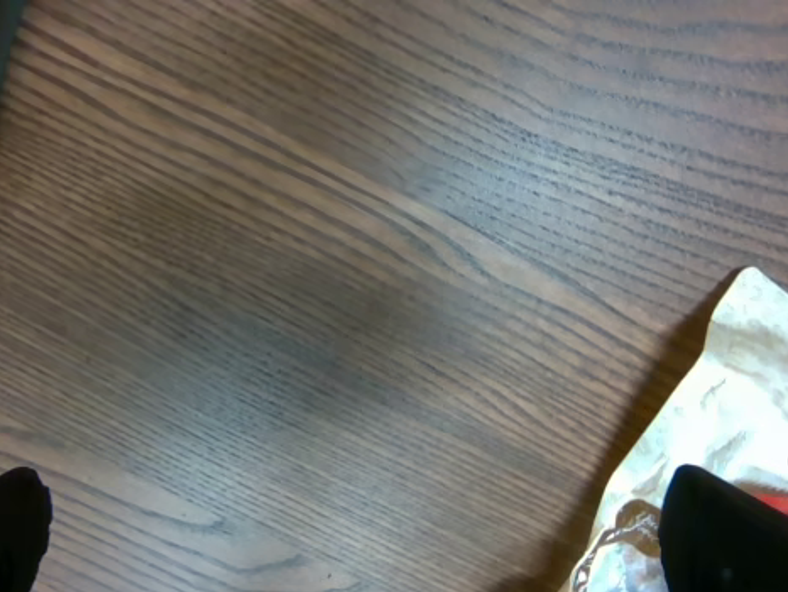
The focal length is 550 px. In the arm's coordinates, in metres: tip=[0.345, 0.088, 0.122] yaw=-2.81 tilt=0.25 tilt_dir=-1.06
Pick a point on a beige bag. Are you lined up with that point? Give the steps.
Beige bag: at (765, 420)
Spot straight below the gripper: (350, 325)
Error right in the image ≈ 0.147 m
Error up in the image ≈ -0.025 m
Image right, in the arm's axes = (cos(yaw), sin(yaw)) = (cos(-2.81), sin(-2.81)) = (-0.946, -0.326)
Image up, in the arm's axes = (-sin(yaw), cos(yaw)) = (0.326, -0.946)
Move = error right · image right + error up · image up = 0.147 · (-0.946, -0.326) + (-0.025) · (0.326, -0.946) = (-0.147, -0.024) m
New position = tip + move = (0.345, 0.088) + (-0.147, -0.024) = (0.198, 0.064) m
Length of the move = √((-0.147)² + (-0.024)²) = 0.149 m
Lined up (within 0.02 m)? 0.149 ≥ 0.02, so no
